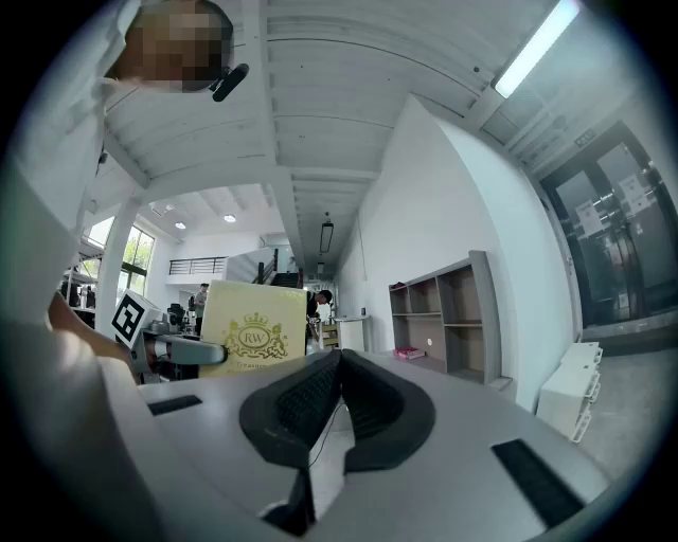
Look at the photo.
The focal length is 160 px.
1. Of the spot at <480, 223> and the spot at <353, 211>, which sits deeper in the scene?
the spot at <353, 211>
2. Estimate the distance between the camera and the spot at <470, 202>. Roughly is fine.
69 centimetres
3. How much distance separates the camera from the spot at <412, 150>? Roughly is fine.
113 centimetres
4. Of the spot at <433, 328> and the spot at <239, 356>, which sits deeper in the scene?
the spot at <433, 328>
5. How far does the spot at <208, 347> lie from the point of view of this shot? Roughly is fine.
17 centimetres
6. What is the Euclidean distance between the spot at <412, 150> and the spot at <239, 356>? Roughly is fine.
168 centimetres
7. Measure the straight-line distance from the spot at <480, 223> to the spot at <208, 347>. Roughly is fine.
107 centimetres
